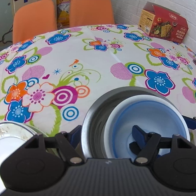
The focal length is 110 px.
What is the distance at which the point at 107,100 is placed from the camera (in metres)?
0.13

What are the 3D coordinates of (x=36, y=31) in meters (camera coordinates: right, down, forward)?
(-0.458, -0.473, 0.614)

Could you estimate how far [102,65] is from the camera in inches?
9.92

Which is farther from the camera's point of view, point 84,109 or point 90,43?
point 90,43

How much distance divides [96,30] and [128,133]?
40.7 centimetres

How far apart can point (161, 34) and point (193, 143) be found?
1.530 ft

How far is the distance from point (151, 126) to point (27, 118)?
7.81 inches

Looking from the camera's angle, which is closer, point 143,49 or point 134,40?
point 143,49

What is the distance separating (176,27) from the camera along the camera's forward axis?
1.141ft

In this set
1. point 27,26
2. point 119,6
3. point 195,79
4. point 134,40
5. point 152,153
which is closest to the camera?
point 152,153

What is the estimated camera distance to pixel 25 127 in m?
0.12

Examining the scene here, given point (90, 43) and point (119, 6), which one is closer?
point (90, 43)

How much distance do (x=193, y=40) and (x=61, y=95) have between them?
64.7 cm

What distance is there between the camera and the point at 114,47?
12.08 inches

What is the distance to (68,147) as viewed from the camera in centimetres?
7.3

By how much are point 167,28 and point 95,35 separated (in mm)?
333

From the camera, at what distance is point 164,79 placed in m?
0.24

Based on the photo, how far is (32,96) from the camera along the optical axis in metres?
0.19

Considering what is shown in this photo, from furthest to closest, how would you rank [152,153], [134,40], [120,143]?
[134,40] → [120,143] → [152,153]

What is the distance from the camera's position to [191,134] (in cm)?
15.5

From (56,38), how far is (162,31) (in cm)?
44.2

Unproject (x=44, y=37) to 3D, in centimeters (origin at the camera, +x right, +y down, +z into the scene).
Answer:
(-20.8, -22.6, 34.5)

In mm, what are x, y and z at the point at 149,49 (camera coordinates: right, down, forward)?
(169, -164, 323)
